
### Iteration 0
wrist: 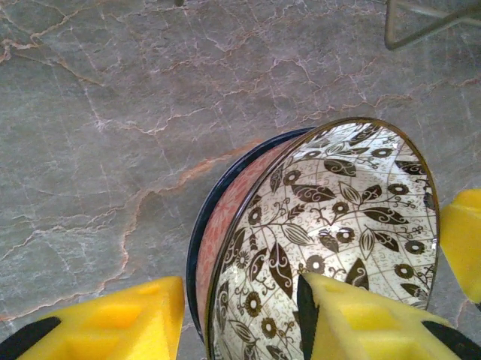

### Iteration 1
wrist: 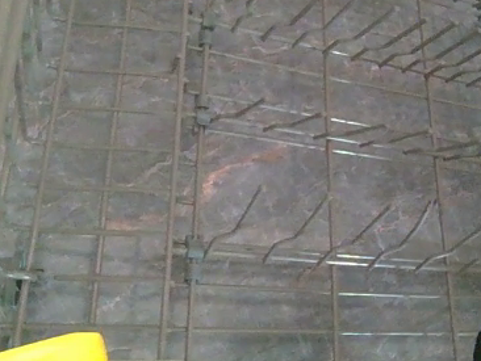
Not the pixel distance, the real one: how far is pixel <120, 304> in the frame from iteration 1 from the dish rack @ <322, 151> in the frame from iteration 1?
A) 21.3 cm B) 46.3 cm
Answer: A
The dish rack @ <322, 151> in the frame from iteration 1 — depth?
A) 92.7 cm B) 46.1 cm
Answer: B
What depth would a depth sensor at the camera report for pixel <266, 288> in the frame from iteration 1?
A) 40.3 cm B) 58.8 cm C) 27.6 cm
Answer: A
